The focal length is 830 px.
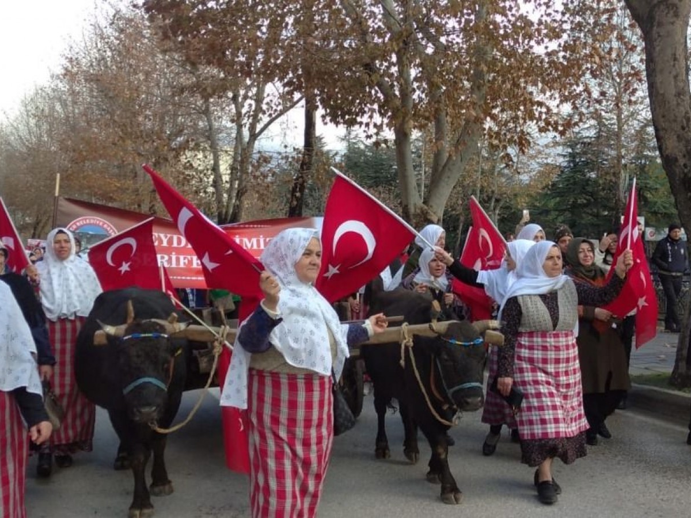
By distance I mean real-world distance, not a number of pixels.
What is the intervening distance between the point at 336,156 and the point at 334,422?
16.4 m

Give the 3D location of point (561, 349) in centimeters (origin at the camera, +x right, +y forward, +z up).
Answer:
(151, 570, -63)

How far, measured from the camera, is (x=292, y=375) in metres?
4.22

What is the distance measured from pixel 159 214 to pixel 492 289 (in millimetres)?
20544

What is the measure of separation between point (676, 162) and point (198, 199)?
18745 mm

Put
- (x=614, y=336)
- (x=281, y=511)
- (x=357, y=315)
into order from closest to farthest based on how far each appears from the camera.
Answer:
(x=281, y=511) < (x=614, y=336) < (x=357, y=315)

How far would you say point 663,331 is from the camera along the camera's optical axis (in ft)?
50.3

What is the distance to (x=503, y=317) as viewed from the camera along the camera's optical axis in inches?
230

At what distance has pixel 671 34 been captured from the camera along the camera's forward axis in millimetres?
8307

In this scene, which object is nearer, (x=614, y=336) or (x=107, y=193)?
(x=614, y=336)

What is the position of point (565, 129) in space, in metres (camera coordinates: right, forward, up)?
(3.57, 13.28, 2.10)

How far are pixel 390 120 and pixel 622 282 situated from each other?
23.6 ft

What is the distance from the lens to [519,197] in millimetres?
39617

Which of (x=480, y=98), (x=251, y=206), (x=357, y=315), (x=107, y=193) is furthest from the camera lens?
(x=251, y=206)

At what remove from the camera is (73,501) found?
595 centimetres

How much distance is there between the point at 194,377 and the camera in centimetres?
685

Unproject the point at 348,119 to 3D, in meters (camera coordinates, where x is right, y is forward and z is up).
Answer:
(0.06, 13.24, 2.22)

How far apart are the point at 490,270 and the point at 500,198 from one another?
116ft

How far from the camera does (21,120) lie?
4783cm

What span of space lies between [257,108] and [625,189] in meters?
17.2

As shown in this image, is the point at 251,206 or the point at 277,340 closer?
the point at 277,340

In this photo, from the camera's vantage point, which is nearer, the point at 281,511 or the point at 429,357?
the point at 281,511

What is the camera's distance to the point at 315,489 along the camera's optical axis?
4211 mm
